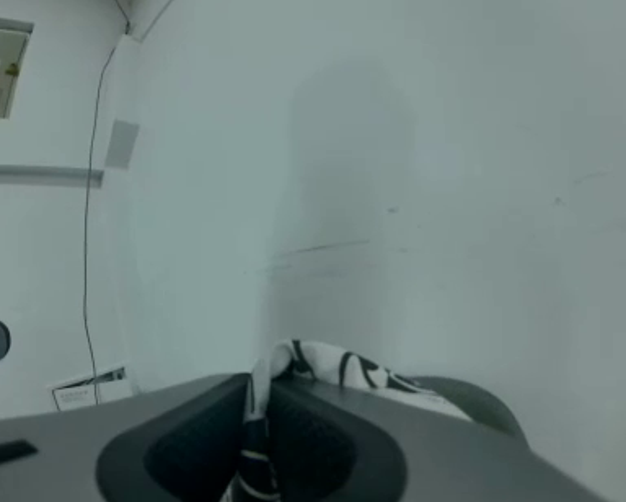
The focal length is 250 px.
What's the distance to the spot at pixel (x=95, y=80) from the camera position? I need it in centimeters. 74.0 centimeters
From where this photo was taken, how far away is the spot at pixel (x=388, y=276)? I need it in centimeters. 44.4 centimeters
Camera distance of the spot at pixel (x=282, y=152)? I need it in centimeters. 51.9 centimeters
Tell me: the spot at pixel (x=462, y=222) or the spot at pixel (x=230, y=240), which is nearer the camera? the spot at pixel (x=462, y=222)
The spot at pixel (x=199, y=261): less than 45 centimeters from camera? no
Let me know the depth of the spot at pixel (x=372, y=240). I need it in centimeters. 45.2 centimeters
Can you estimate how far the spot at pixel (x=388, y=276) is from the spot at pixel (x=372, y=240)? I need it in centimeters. 6.9 centimeters
